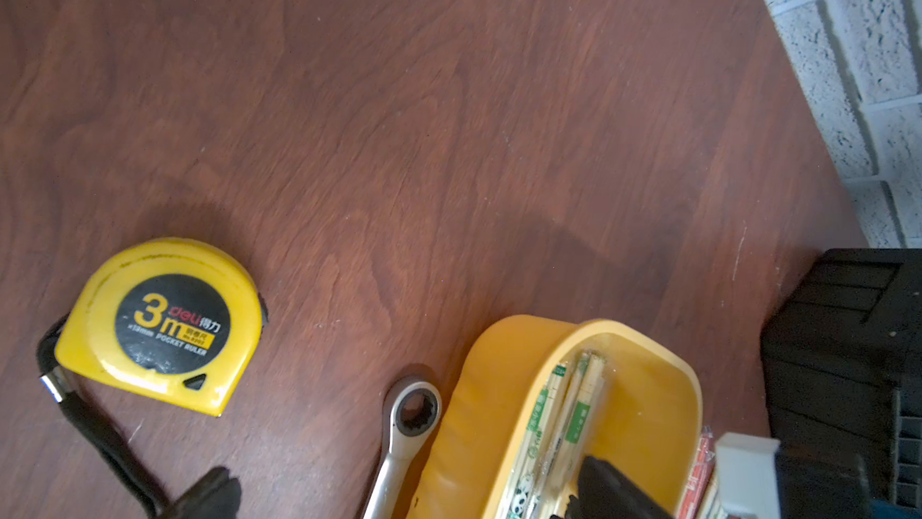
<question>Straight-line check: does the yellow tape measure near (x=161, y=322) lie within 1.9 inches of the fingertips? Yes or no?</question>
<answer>no</answer>
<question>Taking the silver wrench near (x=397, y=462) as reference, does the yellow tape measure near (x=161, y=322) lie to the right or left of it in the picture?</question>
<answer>left</answer>
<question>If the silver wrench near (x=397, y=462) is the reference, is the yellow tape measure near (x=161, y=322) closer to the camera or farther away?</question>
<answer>closer</answer>
